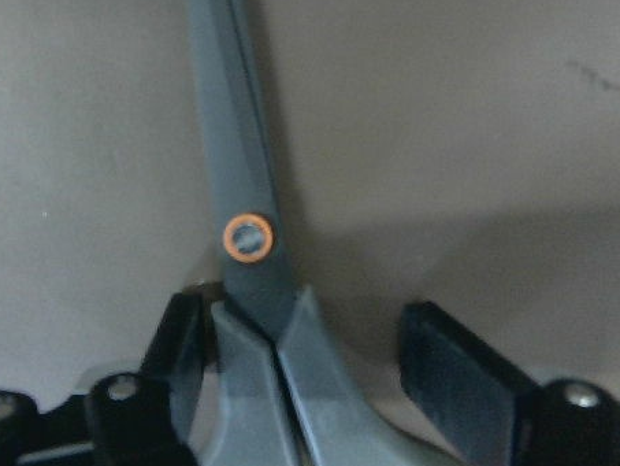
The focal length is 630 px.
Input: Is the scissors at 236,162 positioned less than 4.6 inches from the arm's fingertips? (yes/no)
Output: Yes.
